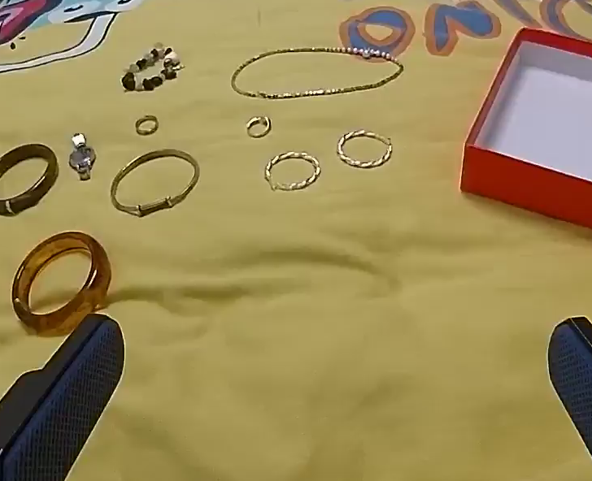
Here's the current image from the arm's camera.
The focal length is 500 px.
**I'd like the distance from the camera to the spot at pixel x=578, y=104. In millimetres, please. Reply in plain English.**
It's roughly 377 mm from the lens.

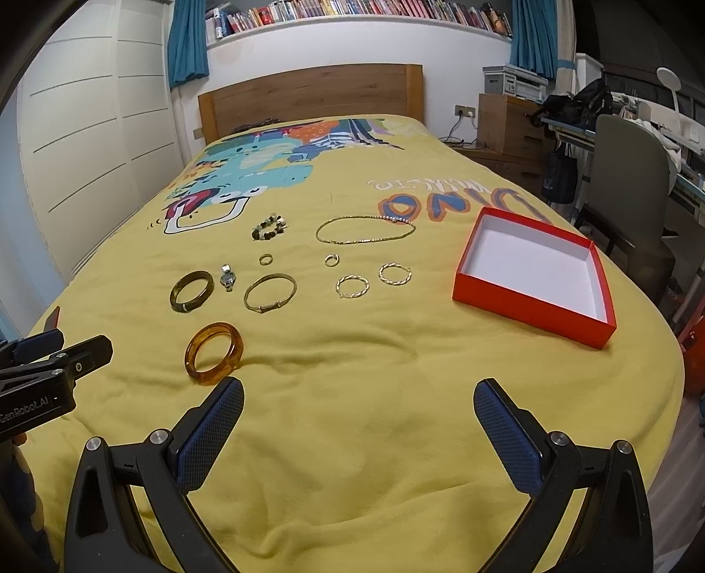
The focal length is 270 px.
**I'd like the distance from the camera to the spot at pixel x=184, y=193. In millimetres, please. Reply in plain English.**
It's roughly 760 mm from the lens.

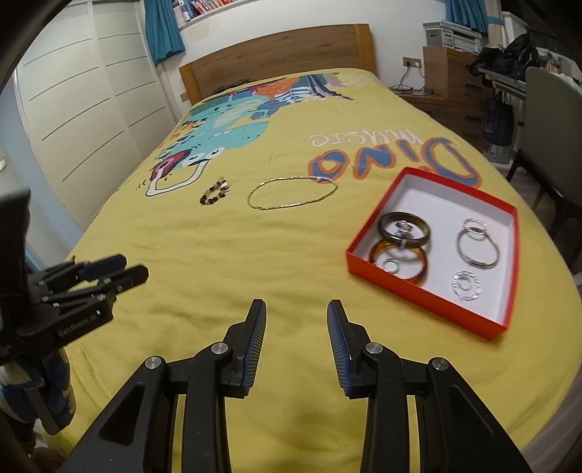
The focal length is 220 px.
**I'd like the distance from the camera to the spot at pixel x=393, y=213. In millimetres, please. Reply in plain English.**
It's roughly 290 mm from the lens.

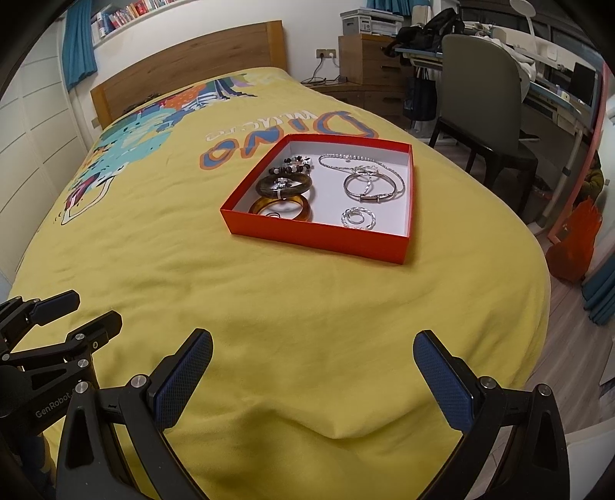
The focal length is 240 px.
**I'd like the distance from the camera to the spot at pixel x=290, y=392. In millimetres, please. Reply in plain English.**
It's roughly 152 mm from the lens.

